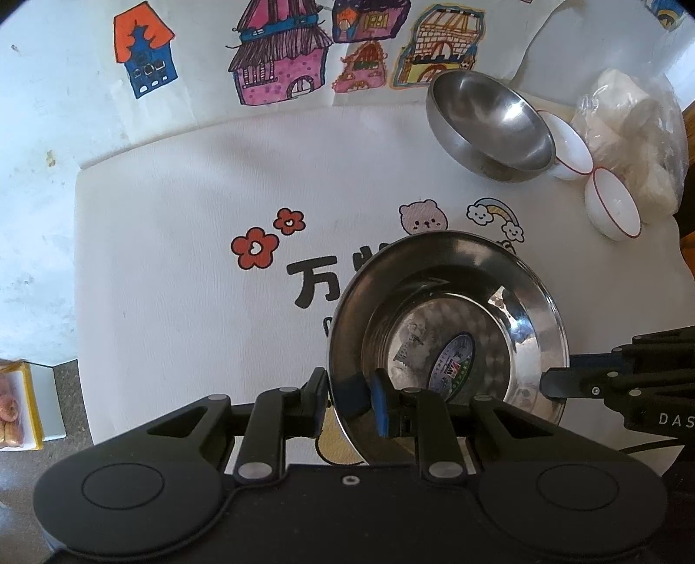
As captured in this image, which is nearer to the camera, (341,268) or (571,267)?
(341,268)

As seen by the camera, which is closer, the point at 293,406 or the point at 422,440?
the point at 422,440

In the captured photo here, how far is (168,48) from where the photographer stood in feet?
0.494

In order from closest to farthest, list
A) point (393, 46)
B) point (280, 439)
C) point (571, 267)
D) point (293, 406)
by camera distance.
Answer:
point (280, 439)
point (293, 406)
point (393, 46)
point (571, 267)

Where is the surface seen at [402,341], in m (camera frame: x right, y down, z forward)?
(0.030, 0.026, 0.190)

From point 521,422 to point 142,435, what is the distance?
4.05 inches

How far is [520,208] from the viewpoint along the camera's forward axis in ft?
0.886

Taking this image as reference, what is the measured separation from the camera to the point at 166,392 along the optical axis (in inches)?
7.06

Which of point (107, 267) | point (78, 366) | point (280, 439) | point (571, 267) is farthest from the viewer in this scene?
point (571, 267)

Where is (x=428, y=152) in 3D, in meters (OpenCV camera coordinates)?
(0.070, -0.131, 0.268)

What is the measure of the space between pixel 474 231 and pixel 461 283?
0.078m

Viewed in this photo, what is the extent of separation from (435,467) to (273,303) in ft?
0.546

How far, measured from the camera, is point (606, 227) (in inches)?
10.30

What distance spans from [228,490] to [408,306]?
155 millimetres

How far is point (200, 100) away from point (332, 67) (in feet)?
0.373

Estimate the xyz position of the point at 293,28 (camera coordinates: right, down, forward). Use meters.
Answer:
(-0.043, -0.200, 0.176)

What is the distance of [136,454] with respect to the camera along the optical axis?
0.057 metres

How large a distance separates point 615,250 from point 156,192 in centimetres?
47.2

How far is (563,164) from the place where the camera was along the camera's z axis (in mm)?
255

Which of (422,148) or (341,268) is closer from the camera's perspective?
(341,268)

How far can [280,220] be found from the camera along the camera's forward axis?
22.6 centimetres

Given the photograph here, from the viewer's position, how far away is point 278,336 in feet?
0.666

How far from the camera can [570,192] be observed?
29.6cm
